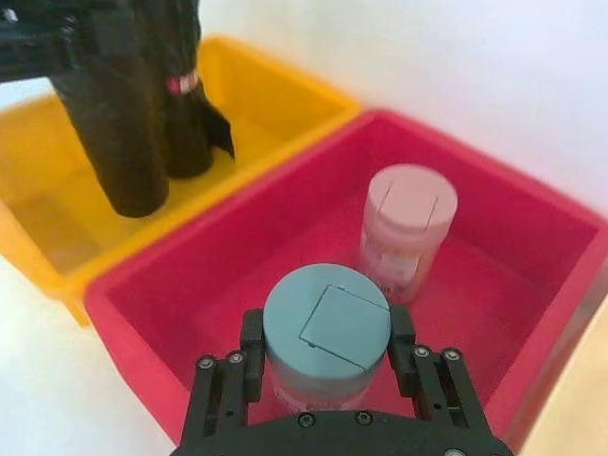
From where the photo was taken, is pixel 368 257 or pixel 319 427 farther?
pixel 368 257

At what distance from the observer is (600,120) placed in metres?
0.23

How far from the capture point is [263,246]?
284 mm

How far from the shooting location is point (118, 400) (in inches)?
9.32

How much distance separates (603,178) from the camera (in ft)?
0.81

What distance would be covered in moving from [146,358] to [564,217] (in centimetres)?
24.3

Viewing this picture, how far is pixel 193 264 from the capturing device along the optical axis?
0.24m

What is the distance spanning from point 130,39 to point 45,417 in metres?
0.20

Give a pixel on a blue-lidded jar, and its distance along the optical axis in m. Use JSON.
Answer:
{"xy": [323, 316], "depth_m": 0.154}

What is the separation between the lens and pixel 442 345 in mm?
257

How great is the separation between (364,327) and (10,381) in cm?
21.9

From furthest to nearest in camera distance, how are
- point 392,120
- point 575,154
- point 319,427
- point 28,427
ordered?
1. point 392,120
2. point 575,154
3. point 28,427
4. point 319,427

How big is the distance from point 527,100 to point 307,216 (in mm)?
158

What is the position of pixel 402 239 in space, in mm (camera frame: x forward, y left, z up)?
(228, -53, -6)

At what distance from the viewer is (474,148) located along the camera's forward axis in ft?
0.97

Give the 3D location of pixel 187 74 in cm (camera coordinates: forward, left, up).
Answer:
(28.9, 8.0, 10.4)

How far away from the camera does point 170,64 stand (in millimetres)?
276

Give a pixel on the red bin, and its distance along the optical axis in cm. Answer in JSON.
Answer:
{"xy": [501, 187], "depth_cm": 27.1}

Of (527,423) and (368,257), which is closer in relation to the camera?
(527,423)
